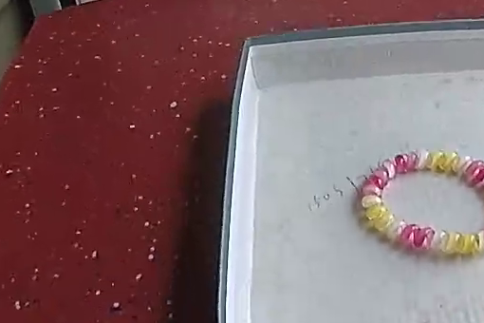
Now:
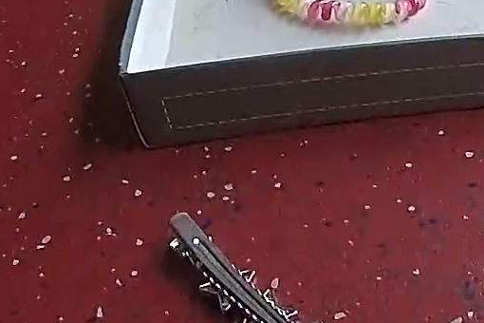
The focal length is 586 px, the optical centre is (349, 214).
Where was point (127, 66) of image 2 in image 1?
out of view
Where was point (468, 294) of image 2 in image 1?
out of view
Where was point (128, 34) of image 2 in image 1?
[222, 288]
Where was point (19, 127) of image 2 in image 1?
out of view
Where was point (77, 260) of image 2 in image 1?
out of view
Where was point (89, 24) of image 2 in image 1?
[162, 213]
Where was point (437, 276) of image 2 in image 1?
out of view
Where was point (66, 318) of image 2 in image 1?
out of view
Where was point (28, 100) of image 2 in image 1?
[105, 307]
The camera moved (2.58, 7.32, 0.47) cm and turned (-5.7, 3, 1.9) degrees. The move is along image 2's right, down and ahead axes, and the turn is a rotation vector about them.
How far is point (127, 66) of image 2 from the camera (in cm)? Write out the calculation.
Same point in image 1: out of view, so can't triangulate
Estimated depth ≈ 18.9 cm
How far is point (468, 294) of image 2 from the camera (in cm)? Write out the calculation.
Same point in image 1: out of view, so can't triangulate
Estimated depth ≈ 16.9 cm
